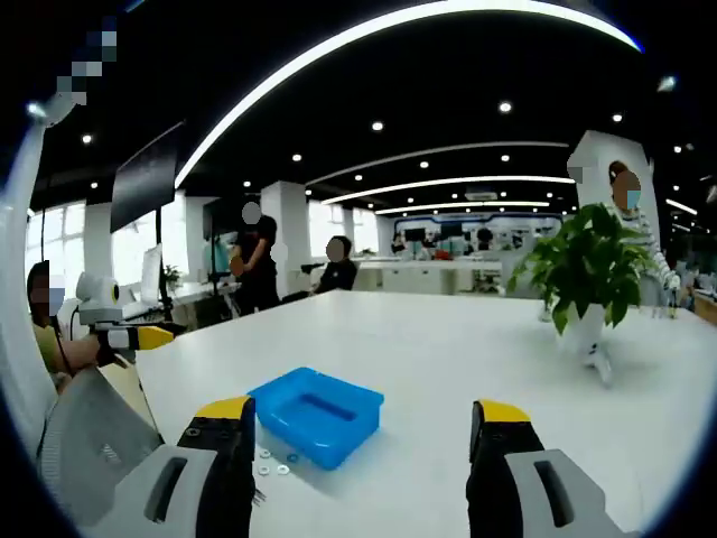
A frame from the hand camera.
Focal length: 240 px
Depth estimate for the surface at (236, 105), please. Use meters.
1.425 m.

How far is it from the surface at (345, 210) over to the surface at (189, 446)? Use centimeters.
563.0 cm.

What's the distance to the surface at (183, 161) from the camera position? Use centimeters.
242.6 cm.

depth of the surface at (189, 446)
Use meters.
0.072 m.

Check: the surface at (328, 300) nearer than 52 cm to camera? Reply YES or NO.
NO.

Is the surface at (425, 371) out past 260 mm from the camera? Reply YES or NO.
YES.

